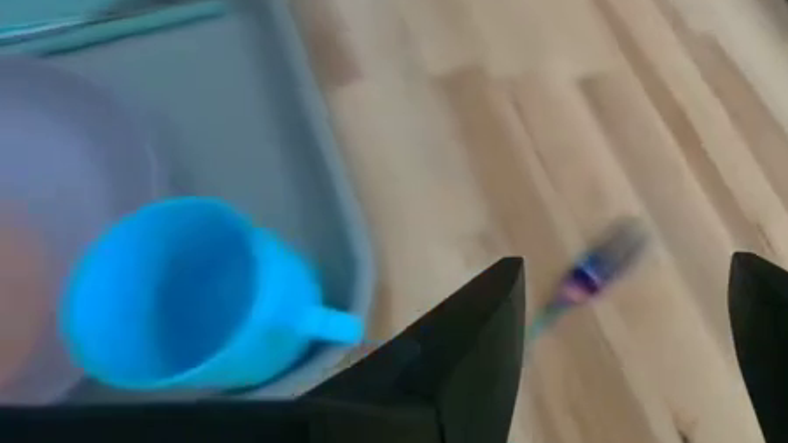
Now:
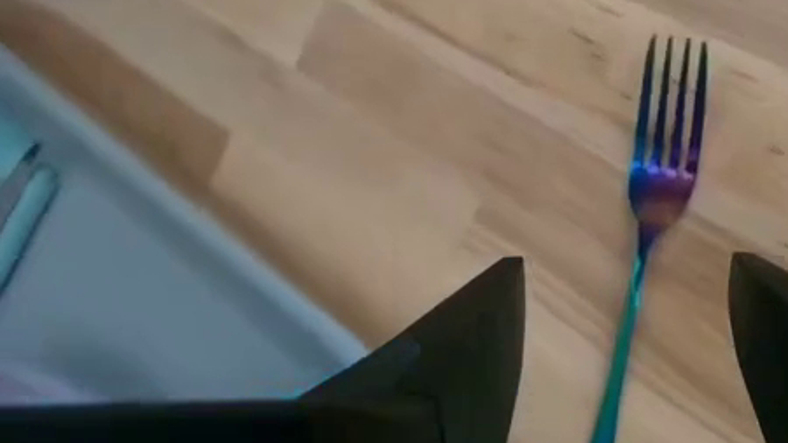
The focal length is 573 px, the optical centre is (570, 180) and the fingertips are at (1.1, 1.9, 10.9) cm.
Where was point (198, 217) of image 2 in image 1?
[318, 105]
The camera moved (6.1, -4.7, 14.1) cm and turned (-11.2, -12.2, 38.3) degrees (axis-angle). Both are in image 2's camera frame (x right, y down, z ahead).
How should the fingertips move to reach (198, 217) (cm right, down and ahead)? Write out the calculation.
Same point in image 1: (318, 105)
Lens distortion: small
With the camera's turn undone = (318, 105) rotated by (11.2, 12.2, -38.3) degrees = (415, 133)
Shift in x = 415 − 198 = 217 px
Pixels from centre = 415 − 570 = -155 px
Depth = (focal length × move right − pixels from centre × move ahead) / shift = (573 × 6.1 − (-155) × 14.1) / 217 = (3495.3 − (-2185.5)) / 217 = 5680.8 / 217 = 26.2 cm
Right of the camera ≈ -17.2 cm
Down from the camera ≈ 1.7 cm
Offset = (right, down, depth) − fingertips = (-17.2, 1.7, 26.2) − (1.1, 1.9, 10.9) = (-18.3, -0.2, 15.3) cm
Would the fingertips close on that exact spot? no
